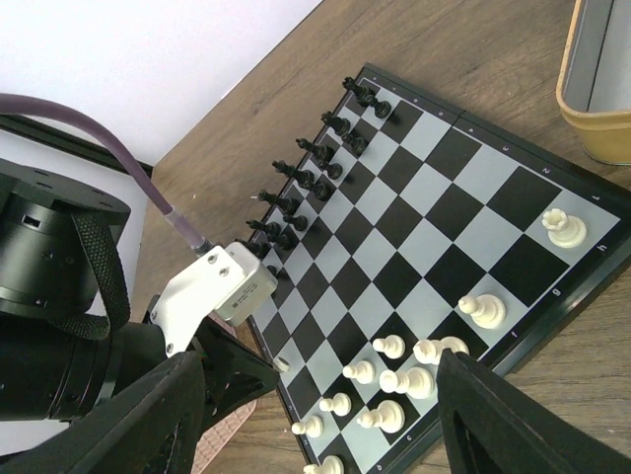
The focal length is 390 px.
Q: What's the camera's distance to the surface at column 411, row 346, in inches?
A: That's 10.3 in.
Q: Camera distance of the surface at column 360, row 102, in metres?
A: Its depth is about 0.361 m.
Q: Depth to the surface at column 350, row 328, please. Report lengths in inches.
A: Close to 11.9 in.
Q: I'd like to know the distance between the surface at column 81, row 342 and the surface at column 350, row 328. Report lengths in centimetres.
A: It comes to 18.3 cm.
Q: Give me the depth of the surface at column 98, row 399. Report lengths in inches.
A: 8.0 in, roughly.
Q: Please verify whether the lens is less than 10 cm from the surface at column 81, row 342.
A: no
